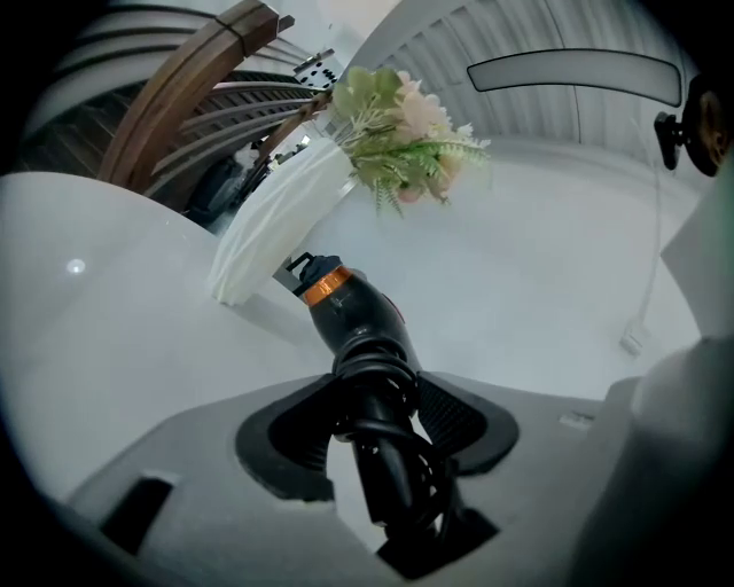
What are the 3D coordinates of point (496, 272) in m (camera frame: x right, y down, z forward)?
(0.633, -0.099, 0.741)

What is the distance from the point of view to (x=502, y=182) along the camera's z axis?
0.910m

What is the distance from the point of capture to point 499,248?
2.548ft

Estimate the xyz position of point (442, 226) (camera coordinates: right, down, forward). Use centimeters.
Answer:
(48.1, -43.0, 103.8)

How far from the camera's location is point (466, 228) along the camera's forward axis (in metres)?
0.934

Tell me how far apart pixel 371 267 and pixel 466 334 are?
0.744 metres

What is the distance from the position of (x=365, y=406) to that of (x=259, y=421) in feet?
0.200

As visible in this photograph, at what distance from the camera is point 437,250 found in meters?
0.979

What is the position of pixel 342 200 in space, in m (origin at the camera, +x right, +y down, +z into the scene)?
(-0.324, -1.161, 2.008)

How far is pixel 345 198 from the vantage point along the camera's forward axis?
1.973 meters

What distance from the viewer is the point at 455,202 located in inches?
41.76

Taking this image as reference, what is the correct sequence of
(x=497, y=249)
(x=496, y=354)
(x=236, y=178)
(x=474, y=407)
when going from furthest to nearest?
(x=236, y=178), (x=497, y=249), (x=496, y=354), (x=474, y=407)

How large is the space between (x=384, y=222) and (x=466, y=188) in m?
0.683

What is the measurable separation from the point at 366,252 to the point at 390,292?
440 millimetres

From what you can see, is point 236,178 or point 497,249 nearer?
point 497,249

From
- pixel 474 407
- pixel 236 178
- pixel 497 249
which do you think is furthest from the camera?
pixel 236 178

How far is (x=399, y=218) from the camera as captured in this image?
1.283 m

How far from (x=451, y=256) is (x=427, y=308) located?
1.115 ft

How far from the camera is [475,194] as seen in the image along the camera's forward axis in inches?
39.38

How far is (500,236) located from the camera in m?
0.794

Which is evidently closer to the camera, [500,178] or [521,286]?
[521,286]

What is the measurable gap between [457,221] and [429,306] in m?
0.598

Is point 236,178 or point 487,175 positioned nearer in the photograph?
point 487,175
